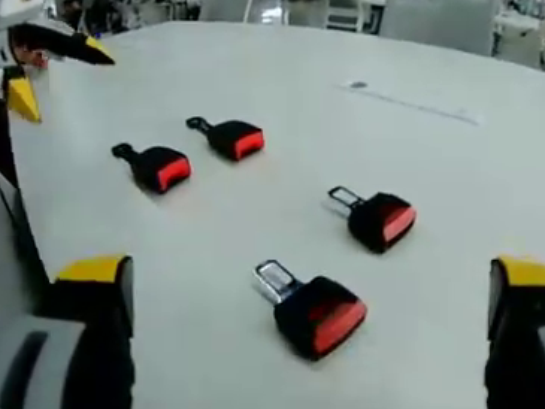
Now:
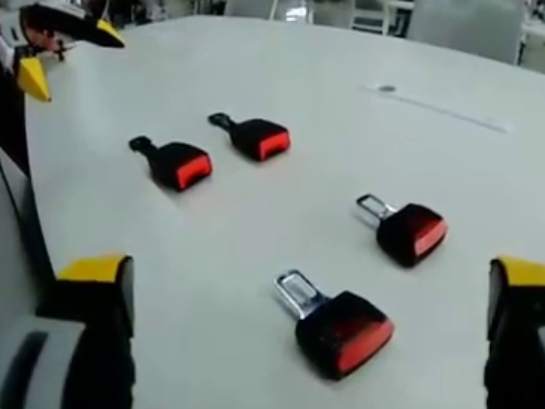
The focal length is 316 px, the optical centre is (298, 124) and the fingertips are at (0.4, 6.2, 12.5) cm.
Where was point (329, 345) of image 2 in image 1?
[304, 327]
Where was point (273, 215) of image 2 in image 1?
[250, 211]
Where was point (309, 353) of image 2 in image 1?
[288, 335]
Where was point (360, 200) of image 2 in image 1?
[331, 192]
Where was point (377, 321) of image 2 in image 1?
[349, 303]
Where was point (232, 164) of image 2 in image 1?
[209, 165]
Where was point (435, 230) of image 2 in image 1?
[404, 216]
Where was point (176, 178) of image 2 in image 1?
[158, 180]
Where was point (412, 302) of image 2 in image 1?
[384, 284]
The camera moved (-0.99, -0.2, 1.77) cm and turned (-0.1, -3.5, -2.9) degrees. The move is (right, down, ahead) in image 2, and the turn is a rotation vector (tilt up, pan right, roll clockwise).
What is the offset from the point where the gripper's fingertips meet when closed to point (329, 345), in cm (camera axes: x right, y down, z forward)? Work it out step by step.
Match in image 1: (304, 327)
Lens distortion: too large to triangulate
Estimated depth ≈ 14.7 cm
Right of the camera ≈ 1.8 cm
Down from the camera ≈ 12.6 cm
From the fingertips = (right, down, depth) - fingertips = (1.8, 12.6, 14.7) - (0.4, 6.2, 12.5) = (1.4, 6.4, 2.2) cm
Between the fingers? no
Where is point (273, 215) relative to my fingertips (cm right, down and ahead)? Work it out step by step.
Match in image 1: (250, 211)
Lens distortion: small
Corrected for the turn = (250, 211) rotated by (0.1, 3.5, 2.9) degrees = (265, 208)
Shift in x = 265 - 273 = -8 px, too small to triangulate
Estimated depth ≈ 28.8 cm
Right of the camera ≈ -2.3 cm
Down from the camera ≈ 8.6 cm
From the fingertips = (right, down, depth) - fingertips = (-2.3, 8.6, 28.8) - (0.4, 6.2, 12.5) = (-2.7, 2.4, 16.3) cm
Between the fingers? no
